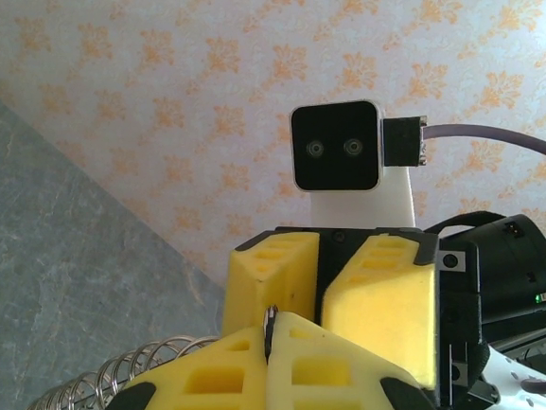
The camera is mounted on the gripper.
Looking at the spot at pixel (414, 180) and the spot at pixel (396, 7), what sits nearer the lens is the spot at pixel (396, 7).
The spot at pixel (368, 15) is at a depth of 466 mm.
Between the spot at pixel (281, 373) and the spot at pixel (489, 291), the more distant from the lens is the spot at pixel (489, 291).
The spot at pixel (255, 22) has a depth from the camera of 485 mm.
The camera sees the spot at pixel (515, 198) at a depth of 565 mm.
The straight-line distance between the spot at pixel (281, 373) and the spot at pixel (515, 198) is 618 mm.
